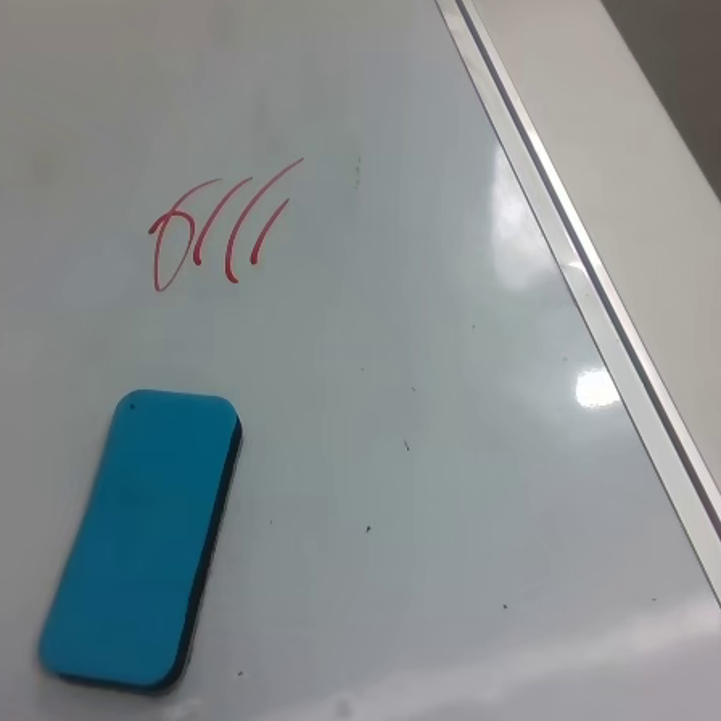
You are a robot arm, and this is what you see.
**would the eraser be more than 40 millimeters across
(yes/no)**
Yes.

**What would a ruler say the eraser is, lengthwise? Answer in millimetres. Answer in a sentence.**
My estimate is 121 millimeters.

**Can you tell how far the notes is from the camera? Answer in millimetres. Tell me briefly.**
Somewhere near 480 millimeters.

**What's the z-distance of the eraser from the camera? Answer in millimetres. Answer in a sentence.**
The eraser sits about 375 millimeters away.

